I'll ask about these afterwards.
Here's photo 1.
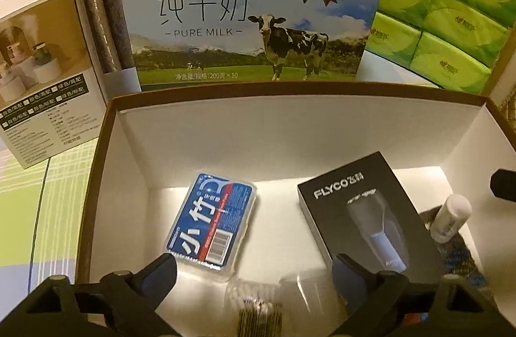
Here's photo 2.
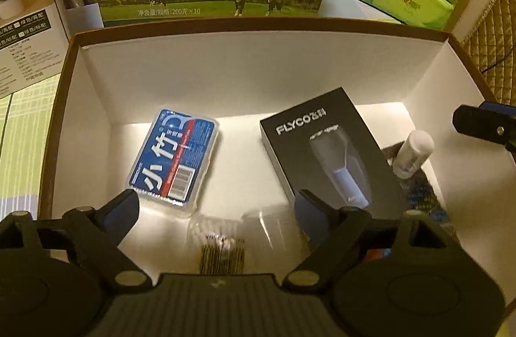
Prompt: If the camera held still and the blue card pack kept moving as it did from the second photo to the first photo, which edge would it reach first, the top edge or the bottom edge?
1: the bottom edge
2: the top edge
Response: 1

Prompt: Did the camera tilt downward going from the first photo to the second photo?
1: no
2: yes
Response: 2

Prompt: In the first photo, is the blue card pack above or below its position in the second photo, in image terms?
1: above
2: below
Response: 2

